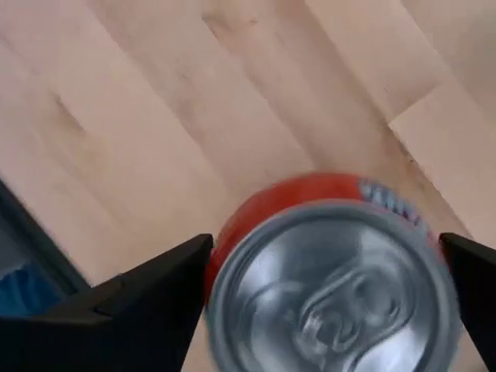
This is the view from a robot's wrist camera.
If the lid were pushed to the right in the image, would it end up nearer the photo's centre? no
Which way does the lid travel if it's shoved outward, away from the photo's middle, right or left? right
